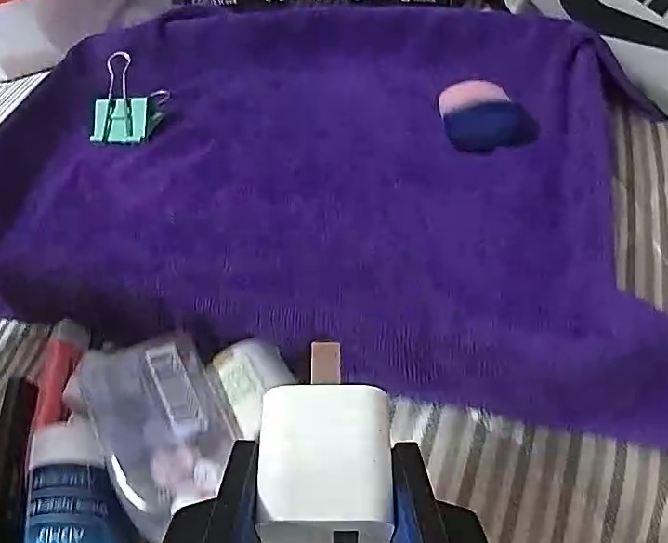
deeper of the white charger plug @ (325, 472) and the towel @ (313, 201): towel
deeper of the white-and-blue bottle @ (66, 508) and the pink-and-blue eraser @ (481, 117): pink-and-blue eraser
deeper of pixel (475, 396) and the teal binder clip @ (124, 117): teal binder clip @ (124, 117)
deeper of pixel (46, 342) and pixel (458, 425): pixel (46, 342)
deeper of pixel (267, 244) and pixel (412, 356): pixel (267, 244)
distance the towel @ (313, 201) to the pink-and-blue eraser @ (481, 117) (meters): 0.085
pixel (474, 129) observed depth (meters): 0.248
